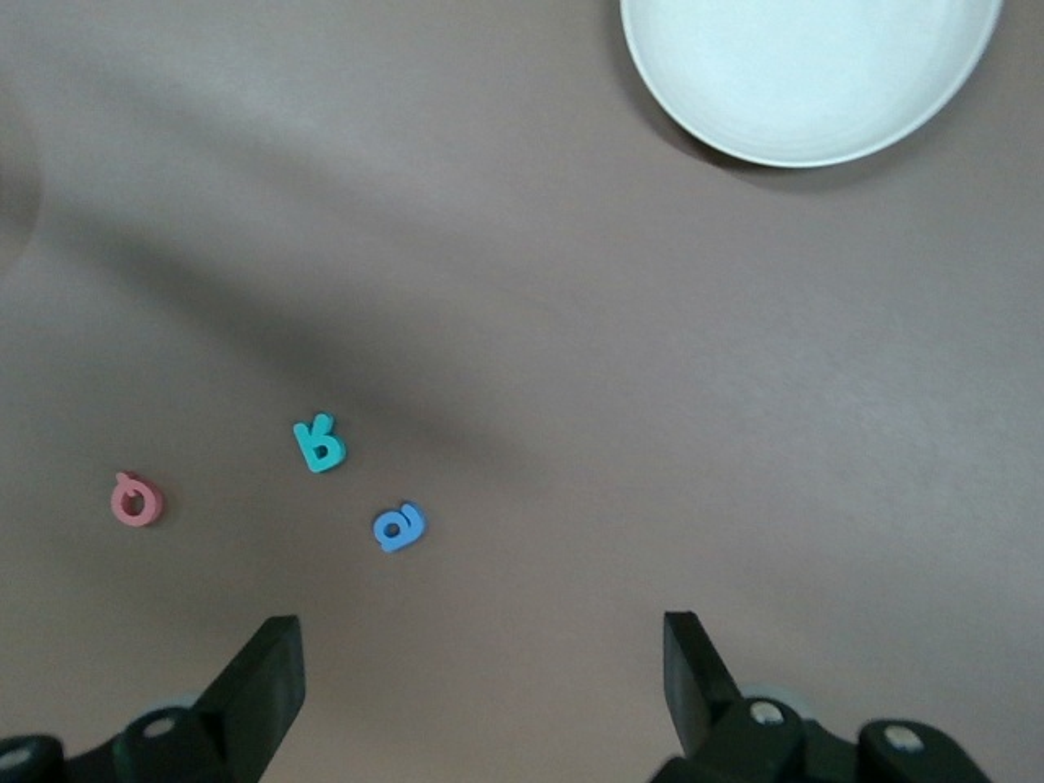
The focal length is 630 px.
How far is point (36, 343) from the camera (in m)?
0.437
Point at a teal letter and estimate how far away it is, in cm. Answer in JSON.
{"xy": [320, 442], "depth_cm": 40.9}
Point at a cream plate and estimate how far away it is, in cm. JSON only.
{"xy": [811, 72], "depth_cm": 36.4}
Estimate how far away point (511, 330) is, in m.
0.398
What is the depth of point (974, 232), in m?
0.364
